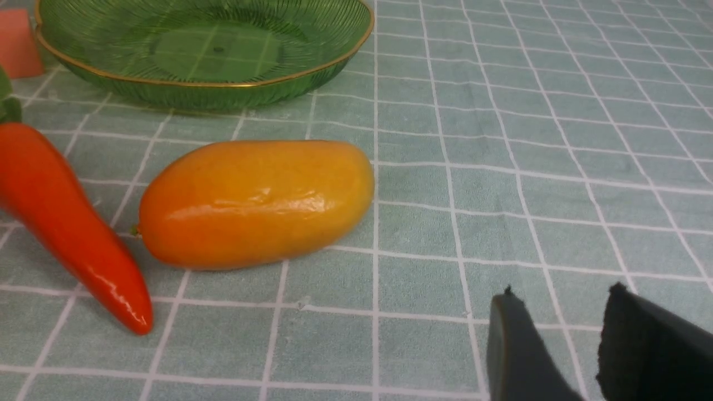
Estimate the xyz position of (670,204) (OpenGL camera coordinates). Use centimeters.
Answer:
(19.9, 0.3, -33.3)

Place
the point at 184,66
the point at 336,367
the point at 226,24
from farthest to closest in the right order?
the point at 226,24 → the point at 184,66 → the point at 336,367

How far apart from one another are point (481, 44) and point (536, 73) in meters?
0.066

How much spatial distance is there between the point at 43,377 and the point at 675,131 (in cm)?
44.3

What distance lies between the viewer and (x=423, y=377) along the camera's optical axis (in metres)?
0.227

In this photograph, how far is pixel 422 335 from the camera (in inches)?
9.60

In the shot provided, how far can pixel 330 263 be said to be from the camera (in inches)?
10.66

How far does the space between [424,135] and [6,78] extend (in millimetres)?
262

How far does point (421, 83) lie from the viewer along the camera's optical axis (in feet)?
1.387

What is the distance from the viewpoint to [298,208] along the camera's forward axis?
0.240 meters

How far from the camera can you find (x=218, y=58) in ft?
1.392

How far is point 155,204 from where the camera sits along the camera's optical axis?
0.747 ft

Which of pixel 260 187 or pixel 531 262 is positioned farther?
pixel 531 262

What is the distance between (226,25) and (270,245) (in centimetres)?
30.3

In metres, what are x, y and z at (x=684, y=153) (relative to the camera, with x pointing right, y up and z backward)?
(0.237, 0.042, -0.379)

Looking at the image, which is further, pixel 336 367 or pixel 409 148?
pixel 409 148

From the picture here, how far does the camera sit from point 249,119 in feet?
1.181

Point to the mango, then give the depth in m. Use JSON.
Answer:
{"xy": [256, 203], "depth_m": 0.234}
